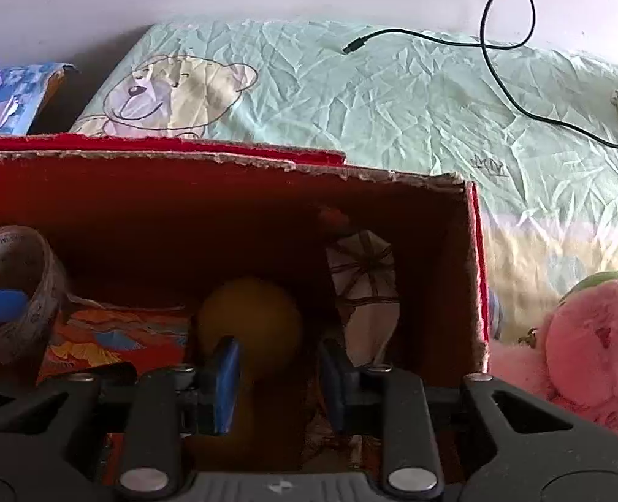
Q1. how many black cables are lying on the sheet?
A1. just one

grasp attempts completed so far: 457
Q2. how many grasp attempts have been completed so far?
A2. 457 grasp attempts have been completed so far.

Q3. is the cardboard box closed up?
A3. no, it's open at the top.

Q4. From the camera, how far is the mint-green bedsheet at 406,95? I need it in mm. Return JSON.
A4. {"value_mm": 422}

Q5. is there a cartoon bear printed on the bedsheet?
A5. yes, there's a bear printed on it.

